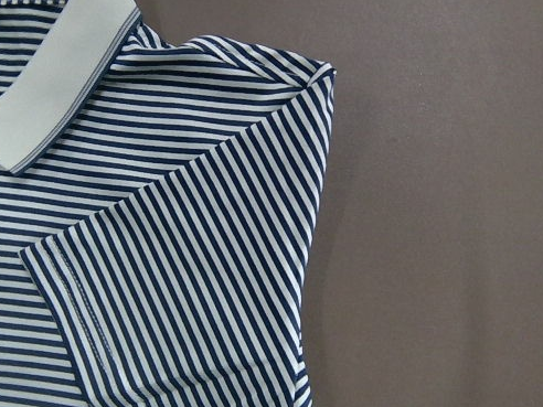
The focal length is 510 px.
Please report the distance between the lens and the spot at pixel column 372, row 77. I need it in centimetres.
27.8
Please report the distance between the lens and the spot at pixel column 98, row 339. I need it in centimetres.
25.9
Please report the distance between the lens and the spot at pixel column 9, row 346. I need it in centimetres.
26.3
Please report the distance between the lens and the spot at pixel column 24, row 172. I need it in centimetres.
27.8
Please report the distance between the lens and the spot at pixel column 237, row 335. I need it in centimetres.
25.2
